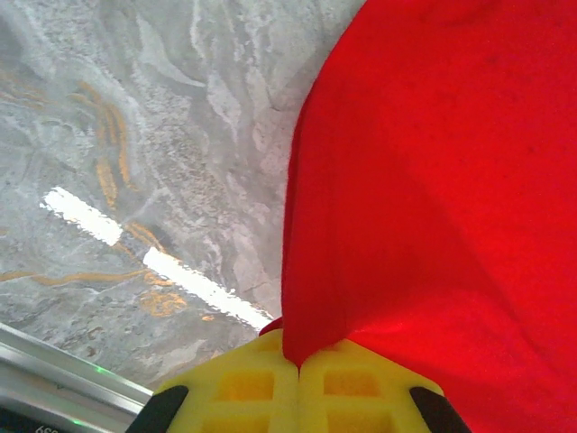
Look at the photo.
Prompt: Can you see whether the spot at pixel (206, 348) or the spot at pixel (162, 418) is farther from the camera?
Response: The spot at pixel (206, 348)

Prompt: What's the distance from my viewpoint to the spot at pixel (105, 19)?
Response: ~5.8 in

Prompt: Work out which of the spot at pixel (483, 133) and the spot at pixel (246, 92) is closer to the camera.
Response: The spot at pixel (246, 92)

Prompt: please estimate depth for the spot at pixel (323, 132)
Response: ~7.1 in

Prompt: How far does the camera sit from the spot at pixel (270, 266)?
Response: ~8.0 in

